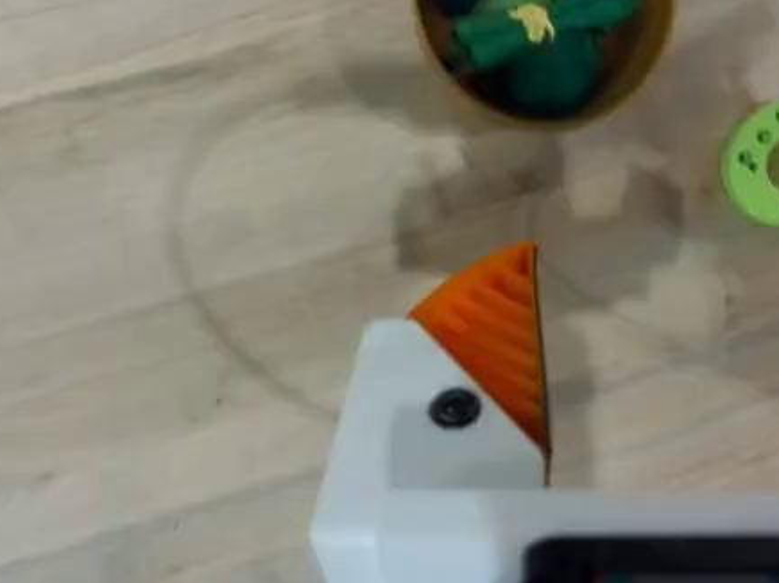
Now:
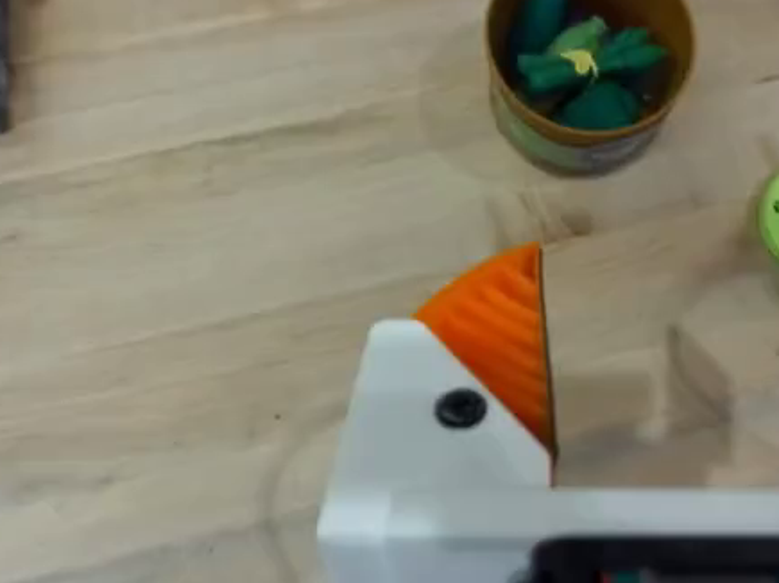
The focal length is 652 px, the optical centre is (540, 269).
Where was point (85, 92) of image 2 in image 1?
out of view
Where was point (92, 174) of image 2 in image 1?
out of view
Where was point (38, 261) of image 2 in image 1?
out of view
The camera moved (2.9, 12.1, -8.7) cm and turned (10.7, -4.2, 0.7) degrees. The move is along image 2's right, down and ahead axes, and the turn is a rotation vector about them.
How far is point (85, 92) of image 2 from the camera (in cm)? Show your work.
Same point in image 1: out of view, so can't triangulate
Depth by eye ≈ 43.5 cm
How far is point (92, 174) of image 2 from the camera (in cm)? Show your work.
Same point in image 1: out of view, so can't triangulate
Depth by eye ≈ 42.8 cm
